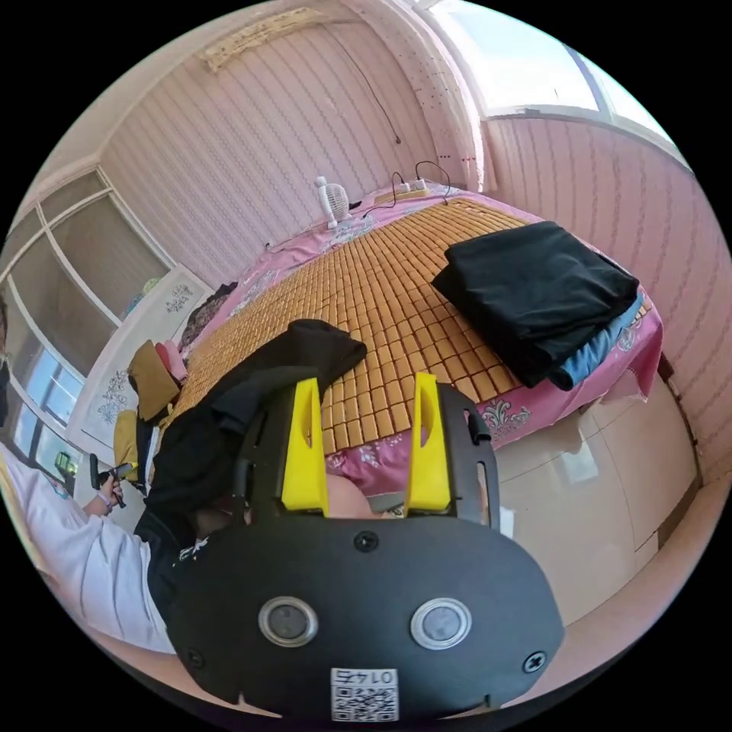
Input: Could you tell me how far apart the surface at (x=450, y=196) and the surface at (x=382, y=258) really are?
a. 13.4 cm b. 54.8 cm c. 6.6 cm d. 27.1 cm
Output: b
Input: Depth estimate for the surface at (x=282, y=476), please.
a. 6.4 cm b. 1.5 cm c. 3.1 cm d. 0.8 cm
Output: a
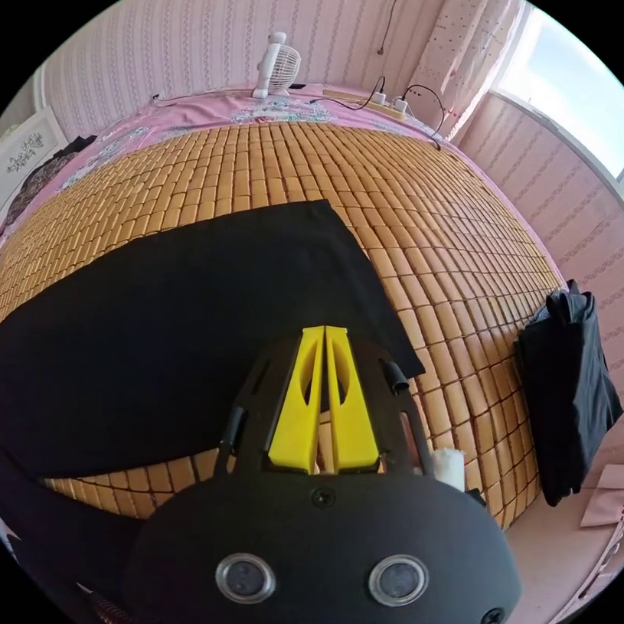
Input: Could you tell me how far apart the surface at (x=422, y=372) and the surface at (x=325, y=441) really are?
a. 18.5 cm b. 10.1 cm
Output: b
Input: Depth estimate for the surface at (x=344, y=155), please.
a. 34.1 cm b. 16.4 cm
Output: a
